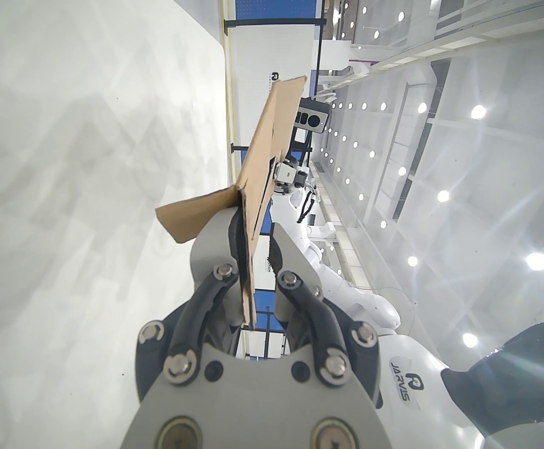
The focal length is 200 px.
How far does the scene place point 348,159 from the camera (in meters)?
6.753

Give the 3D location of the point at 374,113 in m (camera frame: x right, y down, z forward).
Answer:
(3.209, -3.205, 5.541)

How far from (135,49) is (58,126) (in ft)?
0.457

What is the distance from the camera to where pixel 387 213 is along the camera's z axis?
5.015 m

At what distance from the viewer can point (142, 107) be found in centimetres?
23.5

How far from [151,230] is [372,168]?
6454 millimetres

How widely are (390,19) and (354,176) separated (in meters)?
3.835

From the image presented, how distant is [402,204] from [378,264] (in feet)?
5.208

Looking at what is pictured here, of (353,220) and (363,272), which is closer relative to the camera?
(363,272)

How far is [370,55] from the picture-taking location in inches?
167.23

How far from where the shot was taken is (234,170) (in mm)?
3163

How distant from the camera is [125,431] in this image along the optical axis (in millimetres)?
237

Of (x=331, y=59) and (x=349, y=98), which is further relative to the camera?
(x=349, y=98)

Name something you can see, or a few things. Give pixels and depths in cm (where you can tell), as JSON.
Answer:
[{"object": "brown sheet", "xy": [273, 140]}, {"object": "worktop", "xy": [84, 169], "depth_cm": 16.9}]

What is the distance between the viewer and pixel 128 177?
22.5 cm

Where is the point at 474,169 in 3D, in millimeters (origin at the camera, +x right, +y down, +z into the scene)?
(3566, -978, 3120)

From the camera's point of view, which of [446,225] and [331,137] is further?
[331,137]

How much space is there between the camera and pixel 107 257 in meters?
0.206
